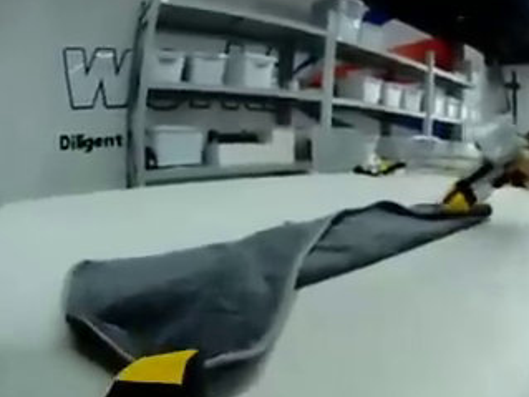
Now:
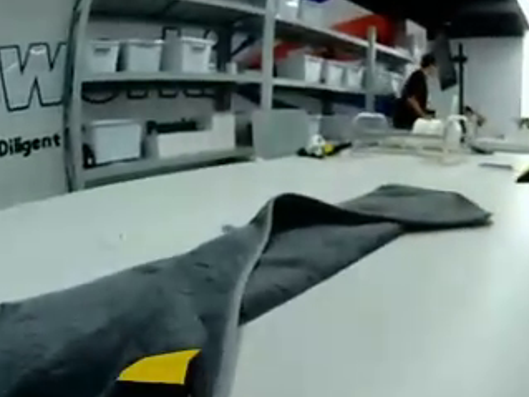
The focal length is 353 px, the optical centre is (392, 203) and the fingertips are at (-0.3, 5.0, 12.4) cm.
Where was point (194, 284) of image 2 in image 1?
[259, 258]
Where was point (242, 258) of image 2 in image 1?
[302, 242]
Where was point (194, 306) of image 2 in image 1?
[258, 272]
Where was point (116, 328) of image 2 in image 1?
[188, 284]
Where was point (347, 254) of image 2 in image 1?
[391, 247]
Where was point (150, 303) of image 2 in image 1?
[216, 270]
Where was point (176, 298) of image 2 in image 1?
[242, 266]
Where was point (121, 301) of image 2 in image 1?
[192, 267]
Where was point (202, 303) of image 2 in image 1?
[265, 270]
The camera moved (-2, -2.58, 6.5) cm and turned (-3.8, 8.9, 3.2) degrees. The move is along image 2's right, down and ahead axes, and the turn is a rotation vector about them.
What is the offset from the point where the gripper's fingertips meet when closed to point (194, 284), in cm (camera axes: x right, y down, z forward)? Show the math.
Match in image 1: (259, 258)
Lens distortion: too large to triangulate
Depth by eye ≈ 26.5 cm
Right of the camera ≈ -17.0 cm
Down from the camera ≈ 7.0 cm
Offset = (right, down, depth) − fingertips = (-17.0, 7.0, 26.5) − (-0.3, 5.0, 12.4) = (-16.7, 2.0, 14.1) cm
Would closing now pinch that exact spot? no
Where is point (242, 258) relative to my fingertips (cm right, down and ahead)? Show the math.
Match in image 1: (302, 242)
Lens distortion: too large to triangulate
Depth by eye ≈ 31.8 cm
Right of the camera ≈ -14.5 cm
Down from the camera ≈ 5.3 cm
Offset = (right, down, depth) − fingertips = (-14.5, 5.3, 31.8) − (-0.3, 5.0, 12.4) = (-14.2, 0.3, 19.4) cm
Would closing now pinch that exact spot? no
